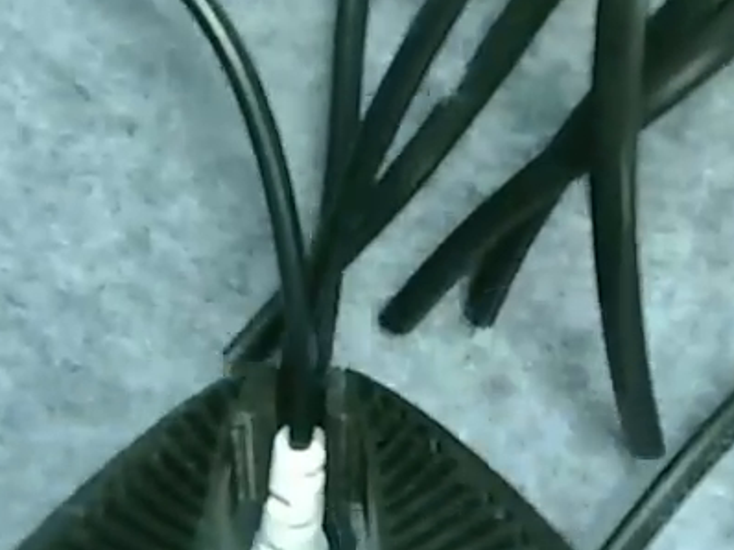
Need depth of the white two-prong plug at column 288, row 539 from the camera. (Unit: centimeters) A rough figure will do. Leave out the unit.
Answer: 11
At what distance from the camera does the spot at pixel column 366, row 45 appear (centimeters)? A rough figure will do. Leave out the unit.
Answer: 11
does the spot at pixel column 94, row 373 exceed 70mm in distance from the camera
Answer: Yes.
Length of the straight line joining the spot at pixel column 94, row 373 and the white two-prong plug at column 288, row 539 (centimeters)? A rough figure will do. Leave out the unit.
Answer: 4
